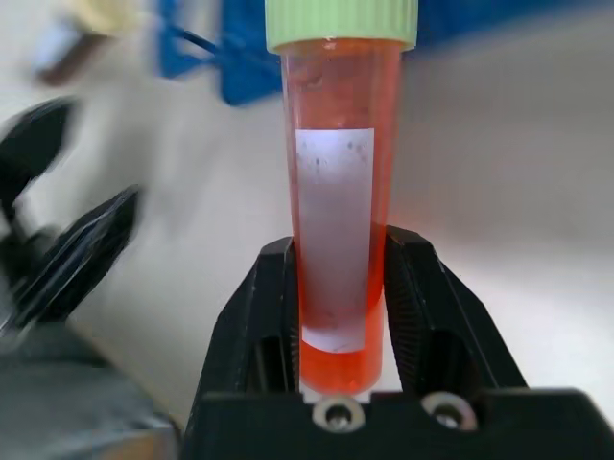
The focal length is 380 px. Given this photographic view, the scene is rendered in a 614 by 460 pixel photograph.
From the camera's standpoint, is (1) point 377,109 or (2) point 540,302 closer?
(1) point 377,109

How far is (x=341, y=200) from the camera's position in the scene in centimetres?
8.4

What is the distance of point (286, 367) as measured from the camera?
68mm

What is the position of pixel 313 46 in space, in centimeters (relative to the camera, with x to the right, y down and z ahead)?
(0.2, -3.6, 7.3)

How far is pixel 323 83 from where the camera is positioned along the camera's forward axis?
7.6 cm

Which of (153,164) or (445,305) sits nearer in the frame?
(445,305)

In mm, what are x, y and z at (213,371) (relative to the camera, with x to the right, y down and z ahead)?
(-15, 23, 62)

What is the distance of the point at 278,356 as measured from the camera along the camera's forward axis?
0.07m

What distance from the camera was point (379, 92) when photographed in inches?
3.08

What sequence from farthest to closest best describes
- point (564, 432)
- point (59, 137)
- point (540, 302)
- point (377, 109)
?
point (59, 137), point (540, 302), point (377, 109), point (564, 432)

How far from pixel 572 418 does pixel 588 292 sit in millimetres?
82

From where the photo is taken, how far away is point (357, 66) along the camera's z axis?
7.5 centimetres

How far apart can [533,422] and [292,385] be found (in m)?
0.04

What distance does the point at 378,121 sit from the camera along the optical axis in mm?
80

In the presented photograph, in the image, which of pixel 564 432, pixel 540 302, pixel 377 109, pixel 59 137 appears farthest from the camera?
pixel 59 137

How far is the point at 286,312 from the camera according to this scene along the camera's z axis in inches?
2.76

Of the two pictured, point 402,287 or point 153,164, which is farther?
point 153,164

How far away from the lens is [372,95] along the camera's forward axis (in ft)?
0.26

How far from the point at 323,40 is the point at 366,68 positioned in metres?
0.01

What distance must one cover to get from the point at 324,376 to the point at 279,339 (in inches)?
1.76

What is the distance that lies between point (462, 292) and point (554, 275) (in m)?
0.07

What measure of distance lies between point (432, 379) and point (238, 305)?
3.9cm

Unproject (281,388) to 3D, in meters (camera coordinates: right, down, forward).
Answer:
(-0.004, 0.030, 0.070)
